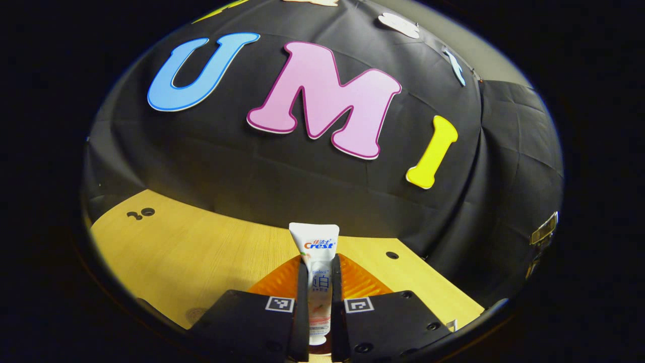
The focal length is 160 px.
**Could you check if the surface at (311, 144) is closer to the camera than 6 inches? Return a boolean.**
False

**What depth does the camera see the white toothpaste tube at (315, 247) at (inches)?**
Roughly 4.7 inches.

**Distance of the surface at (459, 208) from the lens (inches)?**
Roughly 22.1 inches.

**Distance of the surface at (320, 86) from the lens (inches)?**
Roughly 13.0 inches.

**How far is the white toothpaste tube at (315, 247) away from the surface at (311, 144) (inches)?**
Roughly 13.0 inches.

